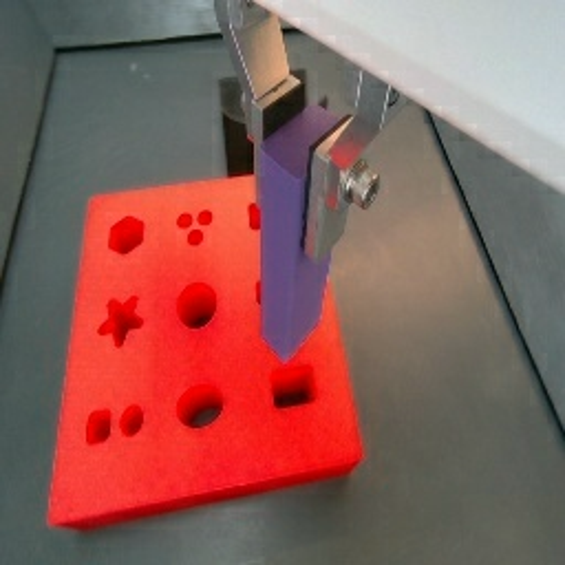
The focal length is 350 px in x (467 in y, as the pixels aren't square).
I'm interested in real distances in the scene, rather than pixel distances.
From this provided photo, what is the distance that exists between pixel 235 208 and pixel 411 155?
0.254 m

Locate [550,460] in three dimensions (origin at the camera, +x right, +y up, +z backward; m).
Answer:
(0.246, -0.118, -0.307)

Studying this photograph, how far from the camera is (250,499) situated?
0.290m

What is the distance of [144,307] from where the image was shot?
30.4cm

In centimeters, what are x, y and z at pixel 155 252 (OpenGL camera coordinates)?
(-11.4, 2.3, -32.7)

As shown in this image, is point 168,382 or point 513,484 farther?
point 513,484

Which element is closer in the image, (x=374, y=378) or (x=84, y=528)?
(x=84, y=528)

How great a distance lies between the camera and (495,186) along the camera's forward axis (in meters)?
0.396

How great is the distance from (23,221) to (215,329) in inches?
10.97

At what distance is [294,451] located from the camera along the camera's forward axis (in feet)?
0.852

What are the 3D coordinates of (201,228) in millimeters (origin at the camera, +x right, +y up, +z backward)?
(-72, 41, -339)

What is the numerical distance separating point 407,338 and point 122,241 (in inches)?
11.80

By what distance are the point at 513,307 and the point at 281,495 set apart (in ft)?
0.922

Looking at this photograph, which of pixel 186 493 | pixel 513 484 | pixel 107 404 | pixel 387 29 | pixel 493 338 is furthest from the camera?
pixel 493 338

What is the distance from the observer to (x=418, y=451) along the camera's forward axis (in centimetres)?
30.8

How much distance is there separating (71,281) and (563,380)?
1.628 ft

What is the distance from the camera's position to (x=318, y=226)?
0.119 metres

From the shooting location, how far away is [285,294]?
15.5 centimetres

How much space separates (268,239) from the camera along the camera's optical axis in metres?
0.143

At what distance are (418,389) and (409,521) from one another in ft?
0.293

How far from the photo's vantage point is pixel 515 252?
0.370 m

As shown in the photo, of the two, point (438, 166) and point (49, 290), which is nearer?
point (49, 290)

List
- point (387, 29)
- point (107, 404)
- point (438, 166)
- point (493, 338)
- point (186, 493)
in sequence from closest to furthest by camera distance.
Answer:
point (387, 29) → point (186, 493) → point (107, 404) → point (493, 338) → point (438, 166)
